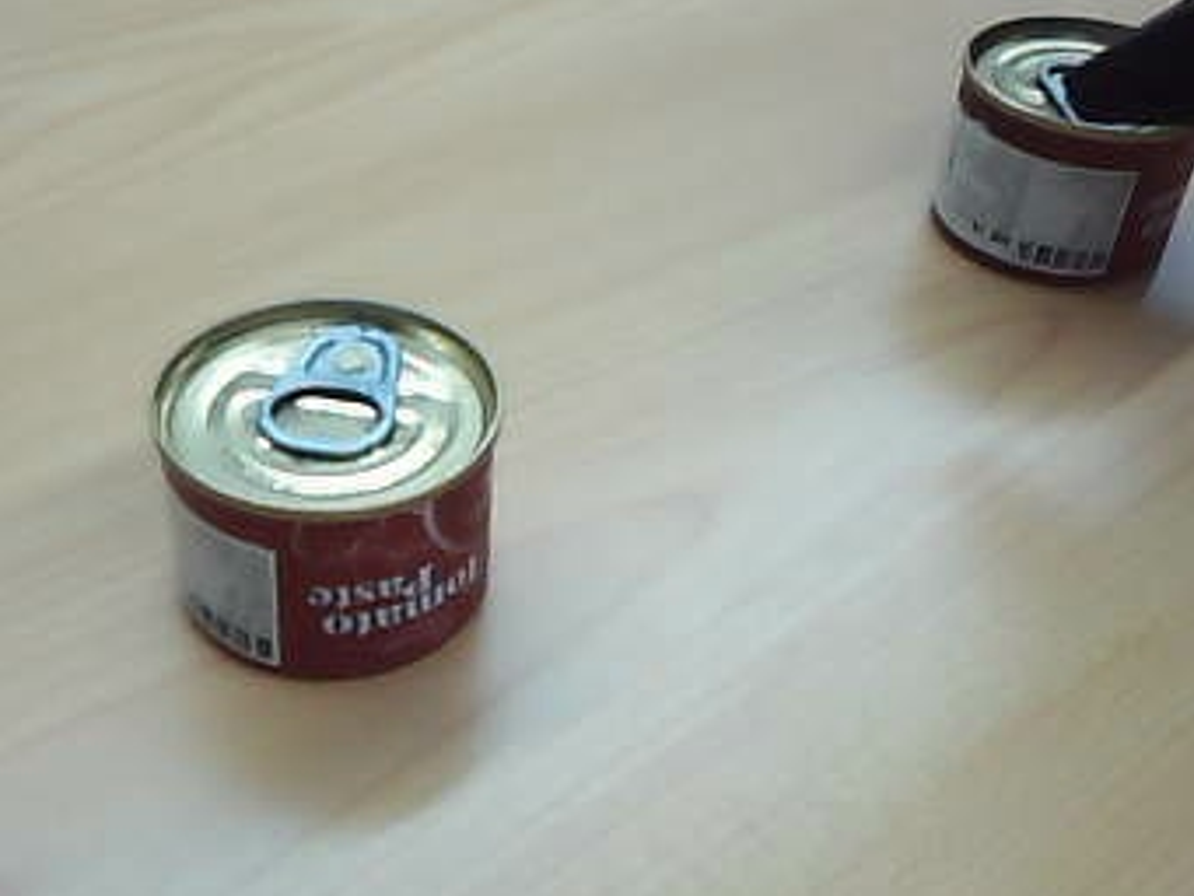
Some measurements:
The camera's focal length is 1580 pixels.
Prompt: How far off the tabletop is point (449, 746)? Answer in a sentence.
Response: Its height is 0.0 cm.

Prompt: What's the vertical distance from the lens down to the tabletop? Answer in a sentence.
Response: It's 19.1 cm up.

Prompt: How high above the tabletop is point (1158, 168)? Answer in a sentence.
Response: Its height is 3.0 cm.

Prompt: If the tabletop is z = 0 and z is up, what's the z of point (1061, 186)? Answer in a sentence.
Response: Its height is 2.5 cm.

